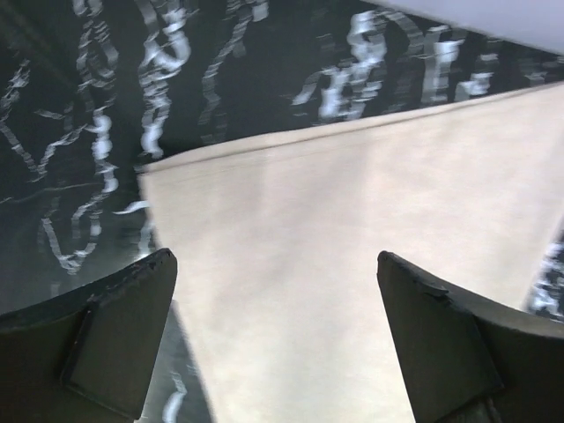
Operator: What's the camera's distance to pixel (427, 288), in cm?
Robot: Approximately 10.2 centimetres.
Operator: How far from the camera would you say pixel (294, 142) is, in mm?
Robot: It's about 270 millimetres away.
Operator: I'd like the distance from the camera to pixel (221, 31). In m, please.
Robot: I'd say 0.254 metres.
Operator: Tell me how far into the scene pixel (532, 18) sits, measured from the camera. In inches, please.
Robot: The depth is 11.2 inches.
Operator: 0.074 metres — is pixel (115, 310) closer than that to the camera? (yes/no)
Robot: no
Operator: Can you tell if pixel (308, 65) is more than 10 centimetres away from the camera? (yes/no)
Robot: yes
